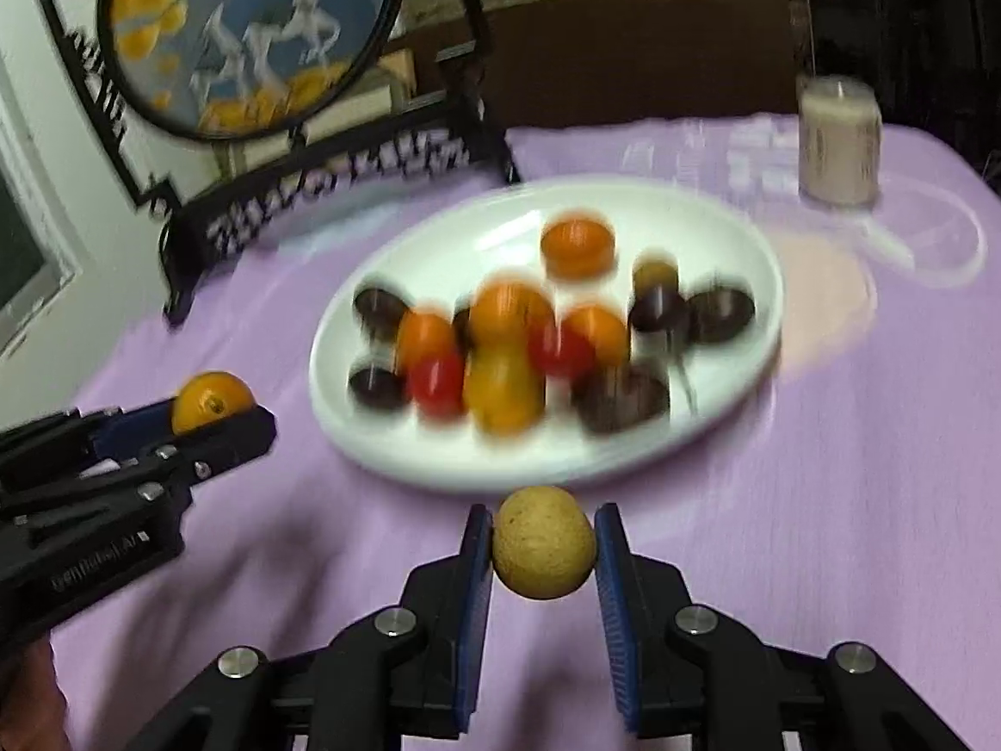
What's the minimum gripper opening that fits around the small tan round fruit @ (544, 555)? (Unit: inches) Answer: 0.9 inches
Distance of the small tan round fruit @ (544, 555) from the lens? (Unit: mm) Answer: 107 millimeters
